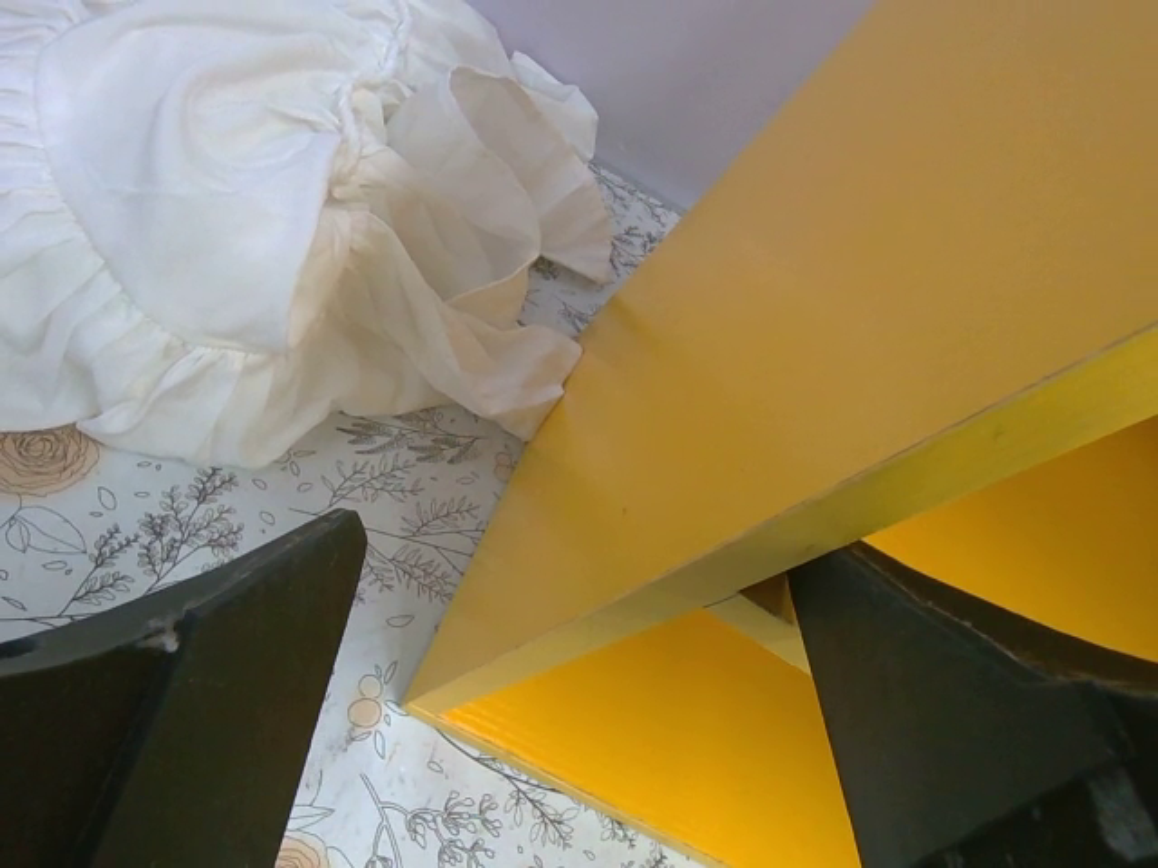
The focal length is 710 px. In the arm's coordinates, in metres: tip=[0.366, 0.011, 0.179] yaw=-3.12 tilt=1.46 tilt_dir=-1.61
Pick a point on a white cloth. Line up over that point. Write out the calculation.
White cloth: at (279, 208)
Where the gripper would land: (352, 693)
Error right in the picture ~ -0.075 m
Error up in the picture ~ 0.133 m
Picture right, in the arm's axes = (cos(yaw), sin(yaw)) = (cos(-3.12), sin(-3.12)) = (-1.000, -0.022)
Picture up, in the arm's axes = (-sin(yaw), cos(yaw)) = (0.022, -1.000)
Move = error right * picture right + error up * picture up = -0.075 * (-1.000, -0.022) + 0.133 * (0.022, -1.000) = (0.078, -0.131) m
Goal = tip + move = (0.366, 0.011) + (0.078, -0.131) = (0.444, -0.120) m
Length of the move = sqrt(0.078**2 + (-0.131)**2) = 0.152 m
Lined up before the move (within 0.02 m)? 0.152 >= 0.02, so no
